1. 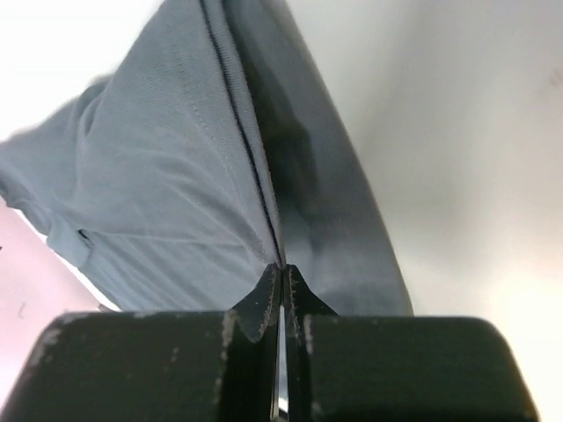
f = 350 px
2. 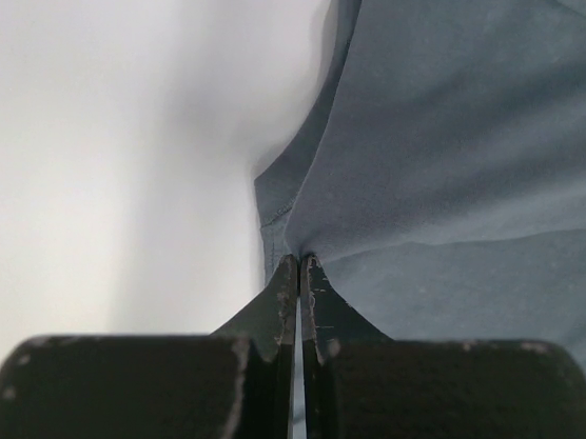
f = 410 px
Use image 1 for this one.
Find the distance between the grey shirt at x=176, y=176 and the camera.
20.4 centimeters
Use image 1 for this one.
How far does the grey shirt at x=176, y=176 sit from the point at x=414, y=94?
14.6 centimeters
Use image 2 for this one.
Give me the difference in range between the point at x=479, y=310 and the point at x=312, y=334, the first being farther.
17.5 centimeters
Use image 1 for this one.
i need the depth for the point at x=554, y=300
13.1 centimeters
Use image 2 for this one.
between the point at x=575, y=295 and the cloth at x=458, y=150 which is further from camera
the point at x=575, y=295
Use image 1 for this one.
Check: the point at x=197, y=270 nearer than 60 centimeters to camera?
yep
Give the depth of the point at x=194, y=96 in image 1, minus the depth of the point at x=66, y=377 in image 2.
11.8 centimeters
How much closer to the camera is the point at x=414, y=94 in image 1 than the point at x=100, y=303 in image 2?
13.4 centimeters
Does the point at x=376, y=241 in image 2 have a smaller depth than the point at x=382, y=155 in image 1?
nope
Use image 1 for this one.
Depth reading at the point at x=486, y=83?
9.6 centimeters
